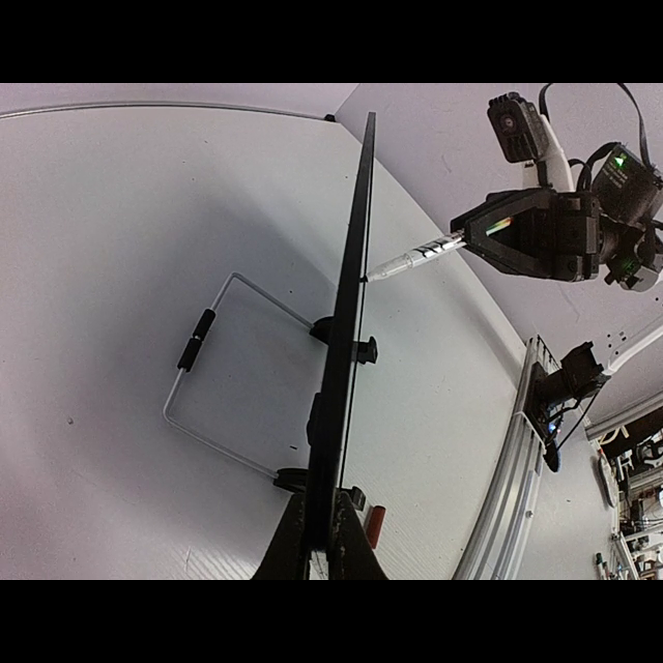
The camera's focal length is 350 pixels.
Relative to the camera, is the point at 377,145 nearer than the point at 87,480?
no
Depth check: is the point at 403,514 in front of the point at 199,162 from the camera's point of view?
yes
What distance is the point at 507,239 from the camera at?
23.3 centimeters
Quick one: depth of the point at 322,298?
39.1 centimeters
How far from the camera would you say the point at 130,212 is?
29.7 centimeters
